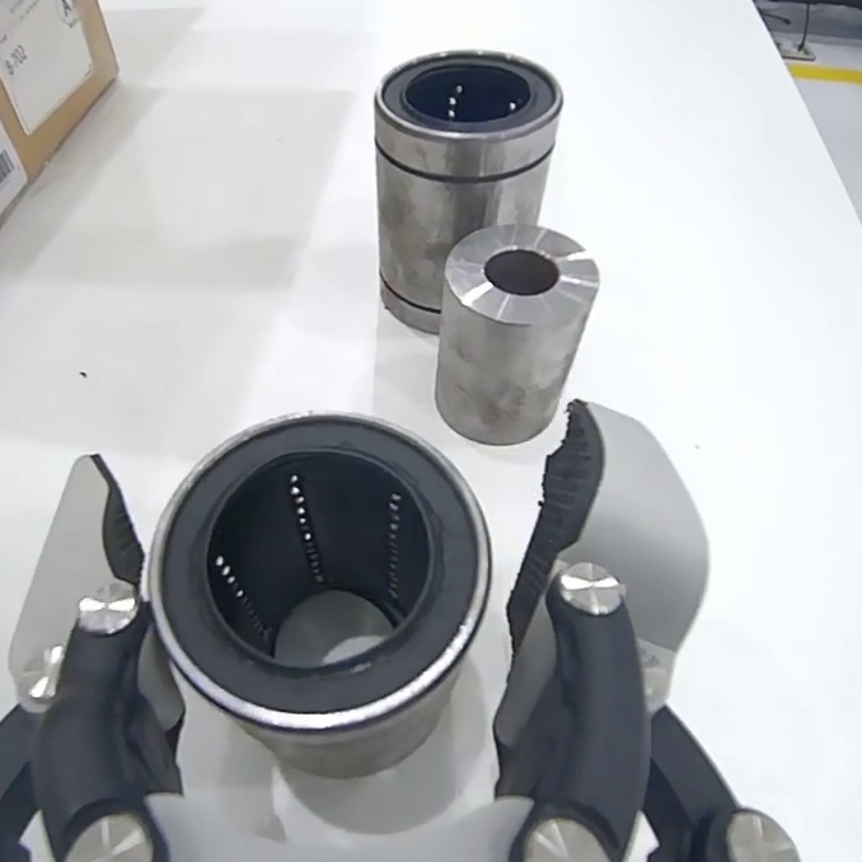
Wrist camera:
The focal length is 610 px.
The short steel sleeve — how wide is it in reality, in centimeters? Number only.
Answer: 3.5
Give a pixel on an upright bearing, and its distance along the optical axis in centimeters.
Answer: (319, 591), 14.6 cm
